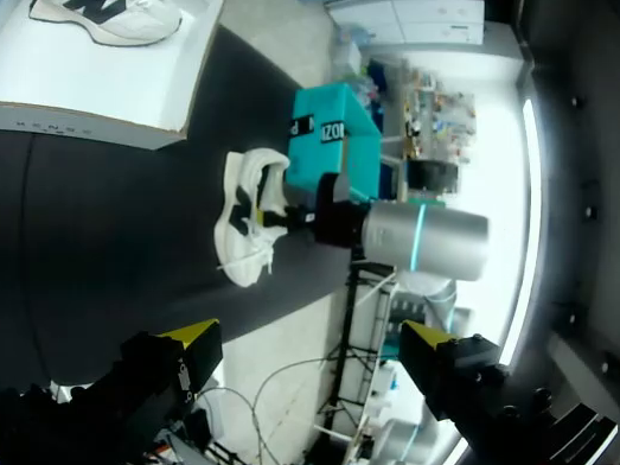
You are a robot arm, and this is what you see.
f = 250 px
- In the actual world, the surface at (372, 233) is how far from the surface at (127, 76) (m)? Just the number.
= 0.45
- In the actual world, the surface at (302, 424) is how far from the surface at (192, 128) (m)? Just the number.
= 3.76
- In the actual world, the surface at (378, 361) is how far from the surface at (448, 78) (m)? Just the number.
= 4.09
- Estimate the distance from the camera to the surface at (302, 424). Use m. Just the number.
= 2.79
- Distance of the surface at (448, 78) from the lens (m)? Just the number.
= 2.78
- Determine the additional camera distance of the surface at (474, 154) over the surface at (192, 128). Use m. Just the number.
= 2.31
